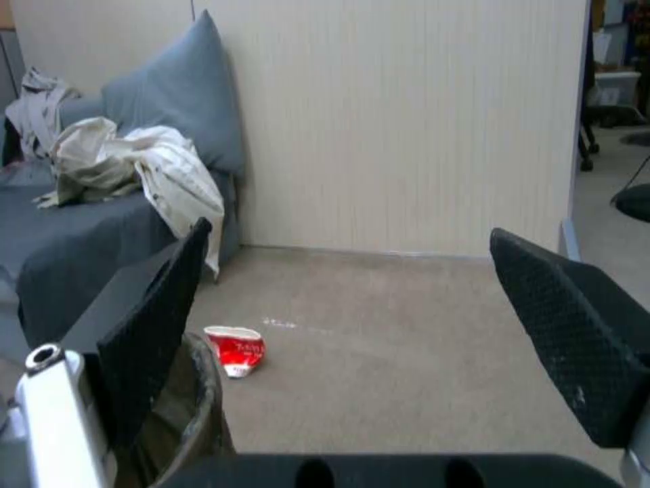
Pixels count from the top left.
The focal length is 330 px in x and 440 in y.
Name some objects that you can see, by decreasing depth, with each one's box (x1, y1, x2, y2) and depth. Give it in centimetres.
1. white plastic box: [590, 72, 641, 106]; 286.3 cm
2. white cloth: [5, 67, 81, 158]; 159.2 cm
3. white cloth: [39, 117, 224, 277]; 129.4 cm
4. blue-gray pillow: [102, 11, 244, 176]; 123.0 cm
5. red paper cup: [204, 326, 266, 378]; 80.5 cm
6. gray sofa: [0, 12, 244, 356]; 78.8 cm

